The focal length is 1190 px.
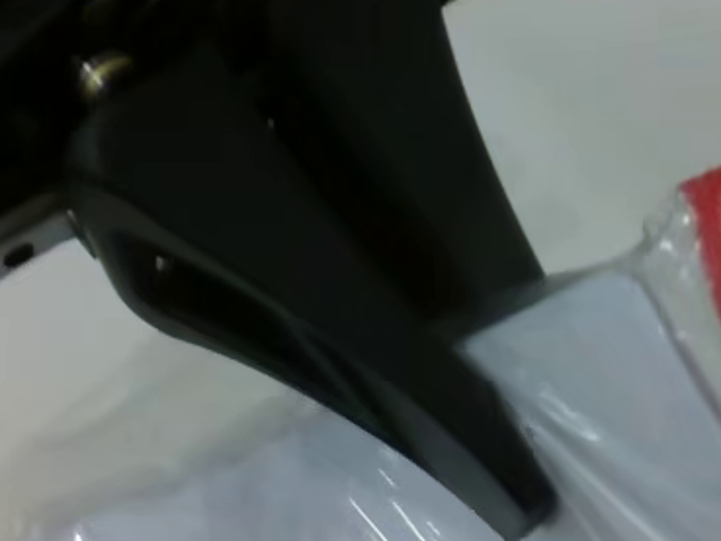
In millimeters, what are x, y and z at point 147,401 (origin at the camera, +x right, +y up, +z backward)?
(-70, -43, -394)

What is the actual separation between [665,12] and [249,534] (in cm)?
23.1

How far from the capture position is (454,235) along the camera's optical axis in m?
0.152

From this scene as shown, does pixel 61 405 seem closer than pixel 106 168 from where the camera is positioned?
No

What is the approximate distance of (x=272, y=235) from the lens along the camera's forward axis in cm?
14.1

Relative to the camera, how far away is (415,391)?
14.3 centimetres

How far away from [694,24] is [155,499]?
0.238 m

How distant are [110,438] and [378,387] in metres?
0.262

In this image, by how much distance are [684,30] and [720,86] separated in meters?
0.037

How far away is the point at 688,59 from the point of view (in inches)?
15.46

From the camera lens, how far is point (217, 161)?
14.2cm

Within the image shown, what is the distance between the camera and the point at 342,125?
0.152 m

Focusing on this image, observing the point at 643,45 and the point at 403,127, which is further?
the point at 643,45

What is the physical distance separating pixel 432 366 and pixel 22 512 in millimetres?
275

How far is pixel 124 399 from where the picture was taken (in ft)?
1.311

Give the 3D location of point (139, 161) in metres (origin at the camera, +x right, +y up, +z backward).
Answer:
(-0.026, 0.013, -0.140)

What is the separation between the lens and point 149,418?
388 millimetres

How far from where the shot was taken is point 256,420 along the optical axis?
1.202ft

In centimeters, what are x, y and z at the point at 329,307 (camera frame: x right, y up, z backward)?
(-0.4, -0.4, -14.1)

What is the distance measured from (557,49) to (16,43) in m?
0.312

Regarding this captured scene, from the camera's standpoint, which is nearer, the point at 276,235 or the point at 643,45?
the point at 276,235
